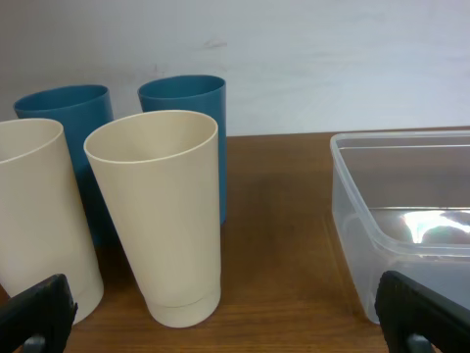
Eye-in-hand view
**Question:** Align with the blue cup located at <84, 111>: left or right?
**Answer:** left

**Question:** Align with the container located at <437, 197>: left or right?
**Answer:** right

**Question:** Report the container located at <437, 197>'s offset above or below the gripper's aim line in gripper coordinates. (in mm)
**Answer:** down: 116 millimeters

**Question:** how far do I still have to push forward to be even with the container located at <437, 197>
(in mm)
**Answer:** about 259 millimeters

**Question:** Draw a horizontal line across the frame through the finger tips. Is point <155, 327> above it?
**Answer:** no

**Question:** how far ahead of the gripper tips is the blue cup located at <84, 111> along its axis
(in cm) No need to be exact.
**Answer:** about 21 centimeters

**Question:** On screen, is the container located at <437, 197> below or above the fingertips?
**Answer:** above

